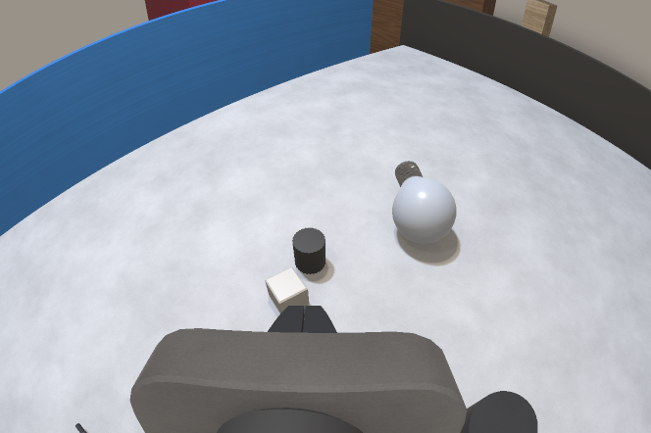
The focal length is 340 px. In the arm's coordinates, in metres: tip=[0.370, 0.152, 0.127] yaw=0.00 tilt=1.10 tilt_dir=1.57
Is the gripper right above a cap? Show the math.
Cap: pixel (309, 250)
Going straight down, the gripper lands at: (313, 373)
Offset right in the picture ≈ -0.003 m
Offset up in the picture ≈ 0.092 m
Picture right, in the arm's axes = (cos(yaw), sin(yaw)) = (cos(0.00), sin(0.00)) = (1.000, 0.000)
Picture up, in the arm's axes = (-sin(yaw), cos(yaw)) = (0.000, 1.000)
Move = offset right · picture right + offset up · picture up = -0.003 · (1.000, 0.000) + 0.092 · (0.000, 1.000) = (-0.003, 0.092) m
Target = tip + move = (0.370, 0.152) + (-0.003, 0.092) = (0.367, 0.244) m
Length of the move = √((-0.003)² + 0.092²) = 0.092 m
Lined up (within 0.02 m)? 0.092 ≥ 0.02, so no
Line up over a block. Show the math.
Block: pixel (287, 290)
Going straight down, the gripper lands at: (313, 373)
Offset right in the picture ≈ -0.019 m
Offset up in the picture ≈ 0.058 m
Picture right, in the arm's axes = (cos(yaw), sin(yaw)) = (cos(0.00), sin(0.00)) = (1.000, 0.000)
Picture up, in the arm's axes = (-sin(yaw), cos(yaw)) = (0.000, 1.000)
Move = offset right · picture right + offset up · picture up = -0.019 · (1.000, 0.000) + 0.058 · (0.000, 1.000) = (-0.019, 0.058) m
Target = tip + move = (0.370, 0.152) + (-0.019, 0.058) = (0.351, 0.210) m
Length of the move = √((-0.019)² + 0.058²) = 0.061 m
Lined up to begin with (within 0.02 m)? 0.061 ≥ 0.02, so no
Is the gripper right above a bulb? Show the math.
Bulb: pixel (422, 206)
Going straight down, the gripper lands at: (313, 373)
Offset right in the picture ≈ 0.090 m
Offset up in the picture ≈ 0.120 m
Picture right, in the arm's axes = (cos(yaw), sin(yaw)) = (cos(0.00), sin(0.00)) = (1.000, 0.000)
Picture up, in the arm's axes = (-sin(yaw), cos(yaw)) = (0.000, 1.000)
Move = offset right · picture right + offset up · picture up = 0.090 · (1.000, 0.000) + 0.120 · (0.000, 1.000) = (0.090, 0.120) m
Target = tip + move = (0.370, 0.152) + (0.090, 0.120) = (0.460, 0.272) m
Length of the move = √(0.090² + 0.120²) = 0.150 m
Lined up (within 0.02 m)? 0.150 ≥ 0.02, so no
